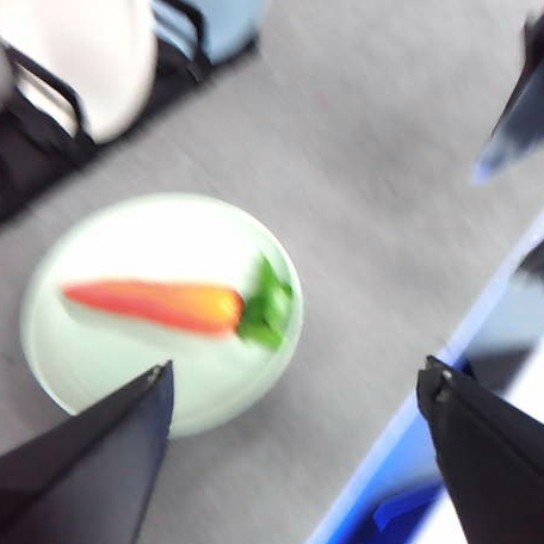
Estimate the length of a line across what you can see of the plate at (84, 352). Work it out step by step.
Physical size ~ 22.4 cm
Edge pixels: (31, 281), (297, 341)
Size in the image = sqrt((297 - 31)**2 + (341 - 281)**2) = 273 px
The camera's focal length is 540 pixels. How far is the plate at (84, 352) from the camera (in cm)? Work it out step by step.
Depth = focal length * physical size / size in the image = 540 * 22.4 / 273 = 44.3 cm
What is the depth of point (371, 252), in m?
0.47
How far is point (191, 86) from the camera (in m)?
0.56
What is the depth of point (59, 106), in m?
0.49
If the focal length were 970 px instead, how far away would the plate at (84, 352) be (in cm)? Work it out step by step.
Depth = focal length * physical size / size in the image = 970 * 22.4 / 273 = 79.6 cm
